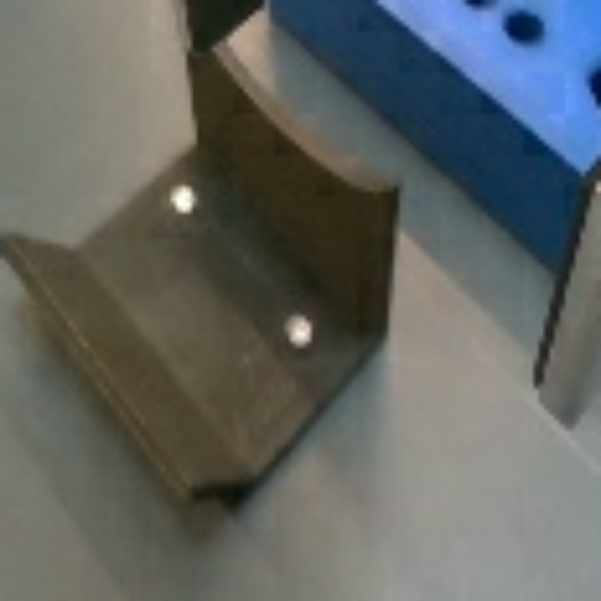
Is it point (577,551) or the dark fixture located at (215,308) that's farther from the camera? the dark fixture located at (215,308)
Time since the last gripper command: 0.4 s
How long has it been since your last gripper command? 0.4 s
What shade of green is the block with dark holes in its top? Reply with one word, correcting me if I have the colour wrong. Blue
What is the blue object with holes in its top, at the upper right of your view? It looks like a thick blue block with round holes in it.
Give me the range from the camera to point (463,474). Answer in centimetres. A rough figure will do. 32 cm
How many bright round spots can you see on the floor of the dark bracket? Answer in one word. Two
How far is point (75,95) from me, looking through this camera? Answer in centimetres. A rough figure will do. 41 cm
